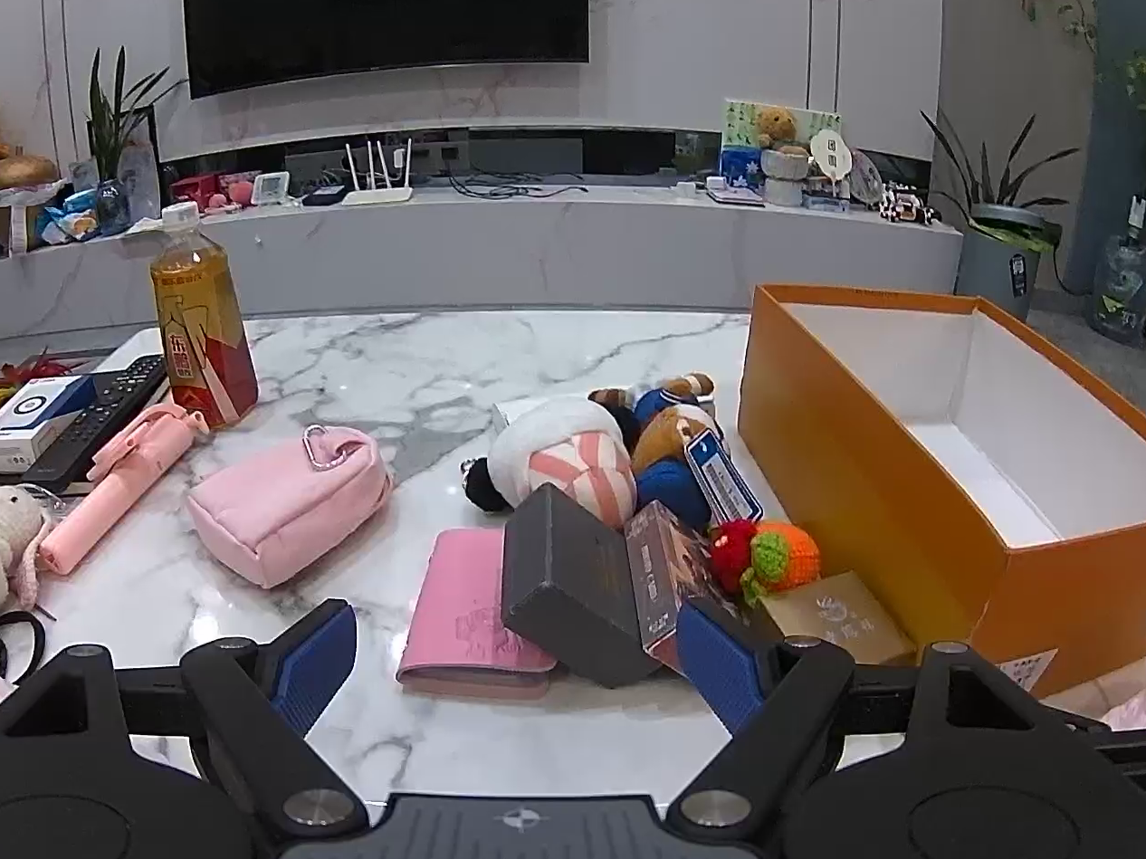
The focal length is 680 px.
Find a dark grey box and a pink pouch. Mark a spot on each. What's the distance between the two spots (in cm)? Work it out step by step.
Dark grey box: at (572, 569), depth ≈ 27.1 cm
Pink pouch: at (291, 501), depth ≈ 34.6 cm
Difference in the image plane ≈ 14.2 cm
Depth difference = 34.6 − 27.1 = 7.5 cm
Straight-line distance = √(difference in the image plane² + depth difference²) = √(14.2² + 7.5²) = 16.1 cm
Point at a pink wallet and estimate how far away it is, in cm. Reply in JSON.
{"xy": [468, 615], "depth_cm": 30.5}
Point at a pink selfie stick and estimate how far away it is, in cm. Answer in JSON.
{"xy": [119, 483], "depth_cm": 38.4}
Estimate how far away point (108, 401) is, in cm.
46.1
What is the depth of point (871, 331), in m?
0.454
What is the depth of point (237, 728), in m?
0.075
